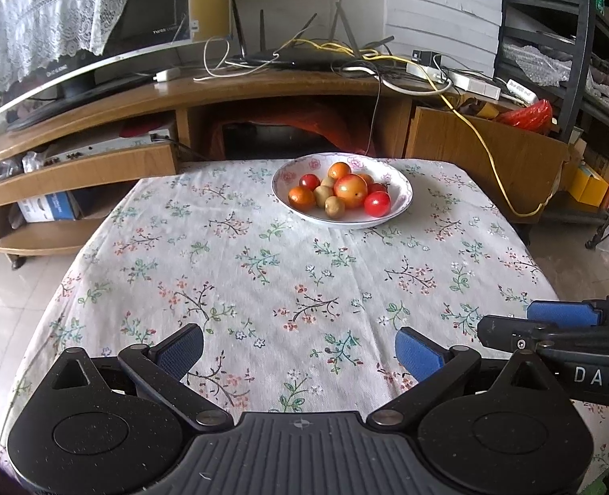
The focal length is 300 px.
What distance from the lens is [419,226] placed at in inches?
14.26

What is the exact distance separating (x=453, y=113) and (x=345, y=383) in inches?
18.94

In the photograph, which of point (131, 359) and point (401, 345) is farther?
point (401, 345)

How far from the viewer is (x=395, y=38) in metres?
0.651

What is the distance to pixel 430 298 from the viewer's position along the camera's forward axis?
10.85 inches

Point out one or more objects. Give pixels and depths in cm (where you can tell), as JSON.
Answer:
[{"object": "white flowered bowl", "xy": [398, 177], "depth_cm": 39.5}, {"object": "flowered cloth", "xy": [262, 270], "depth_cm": 30.3}, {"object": "yellow cable", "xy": [488, 153]}, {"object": "monitor", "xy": [82, 70], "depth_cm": 47.8}, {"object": "wooden TV bench", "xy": [262, 90], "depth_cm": 42.3}]

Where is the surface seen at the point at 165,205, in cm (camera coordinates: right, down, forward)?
(-19.5, -6.0, 38.5)

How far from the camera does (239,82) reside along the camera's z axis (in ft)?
1.393

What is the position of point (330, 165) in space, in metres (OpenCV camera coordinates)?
(0.040, -0.124, 0.443)

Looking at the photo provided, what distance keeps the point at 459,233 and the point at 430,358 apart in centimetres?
29.7

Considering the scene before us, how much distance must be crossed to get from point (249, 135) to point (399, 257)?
385 millimetres

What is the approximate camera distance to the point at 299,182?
0.397 metres

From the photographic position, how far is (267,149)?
571mm

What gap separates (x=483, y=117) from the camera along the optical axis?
0.453 meters

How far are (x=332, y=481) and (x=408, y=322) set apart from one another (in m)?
0.235

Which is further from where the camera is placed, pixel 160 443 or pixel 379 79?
pixel 379 79

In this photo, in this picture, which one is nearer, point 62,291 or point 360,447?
point 360,447

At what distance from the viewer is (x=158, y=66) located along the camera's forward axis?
0.683 metres
